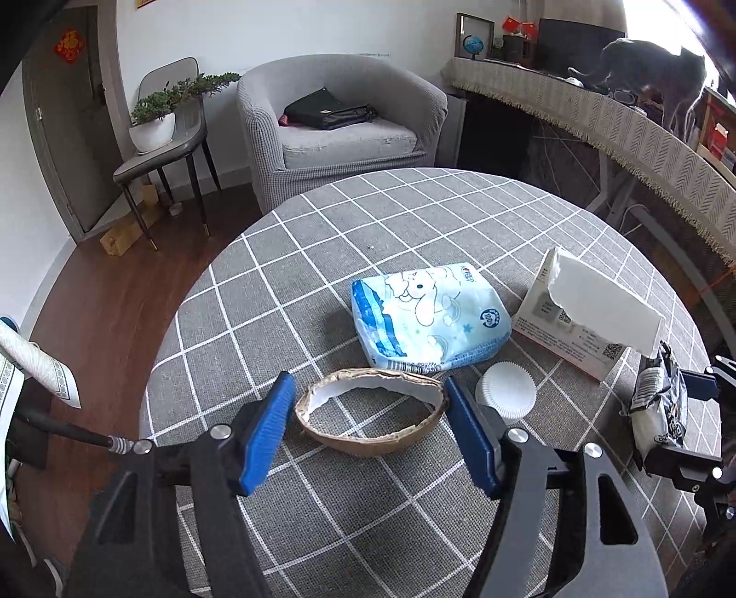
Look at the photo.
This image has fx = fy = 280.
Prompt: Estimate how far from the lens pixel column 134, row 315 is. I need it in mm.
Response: 797mm or so.

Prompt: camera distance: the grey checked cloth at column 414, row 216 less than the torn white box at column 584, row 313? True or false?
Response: False

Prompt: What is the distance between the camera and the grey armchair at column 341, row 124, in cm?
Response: 89.1cm, roughly.

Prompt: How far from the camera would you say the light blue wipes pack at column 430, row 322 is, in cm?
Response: It's about 13.7cm away.

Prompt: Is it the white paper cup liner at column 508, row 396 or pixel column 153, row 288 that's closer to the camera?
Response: Should be the white paper cup liner at column 508, row 396.

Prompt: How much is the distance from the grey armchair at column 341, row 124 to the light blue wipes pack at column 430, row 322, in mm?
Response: About 1019mm apart.

